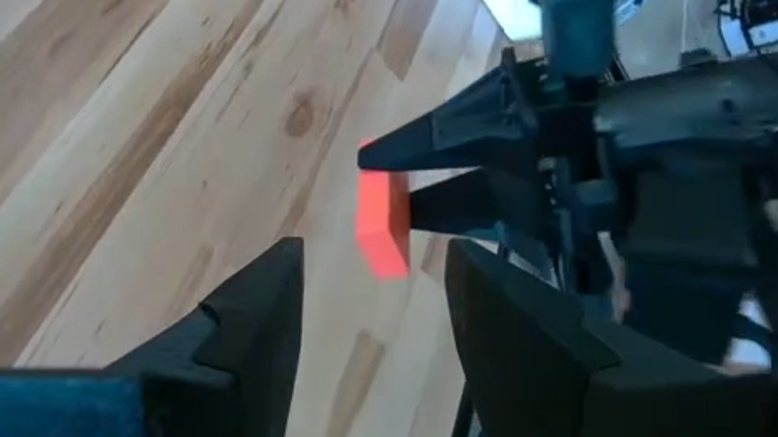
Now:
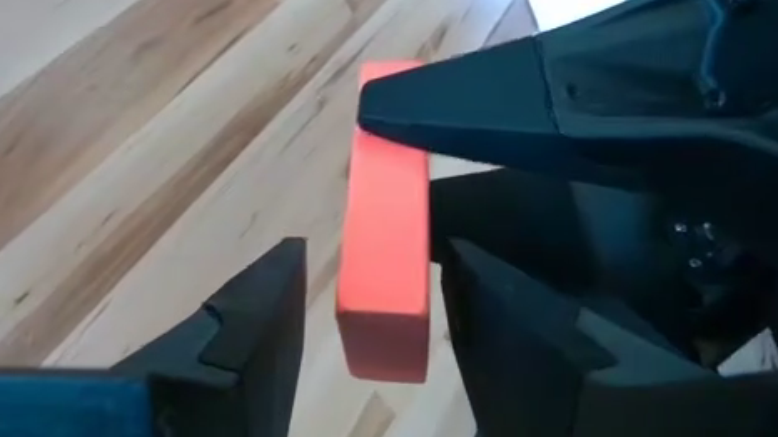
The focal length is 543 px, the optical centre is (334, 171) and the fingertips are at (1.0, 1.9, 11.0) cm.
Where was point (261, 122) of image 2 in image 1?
[191, 95]
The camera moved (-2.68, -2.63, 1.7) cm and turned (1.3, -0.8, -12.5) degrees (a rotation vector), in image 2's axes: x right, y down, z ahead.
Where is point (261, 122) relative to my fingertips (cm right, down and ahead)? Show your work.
Same point in image 1: (191, 95)
Lens distortion: small
Without the rotation = (191, 95) rotated by (-1.3, 0.8, 12.5) degrees = (218, 80)
Shift in x = 218 - 261 = -43 px
Pixels from centre = 218 - 334 = -116 px
Depth = (focal length * move right - pixels from centre * move ahead) / shift = (543 * (-2.68) - (-116) * 1.7) / (-43) = (-1455.24 - (-197.2)) / (-43) = -1258.04 / (-43) = 29.3 cm
Right of the camera = (x - centre x) * depth / focal length = (261 - 334) * 29.3 / 543 = -3.9 cm
Down from the camera = (y - centre y) * depth / focal length = (122 - 171) * 29.3 / 543 = -2.6 cm
From the fingertips = (right, down, depth) - fingertips = (-3.9, -2.6, 29.3) - (1.0, 1.9, 11.0) = (-4.9, -4.5, 18.3) cm
Between the fingers? no
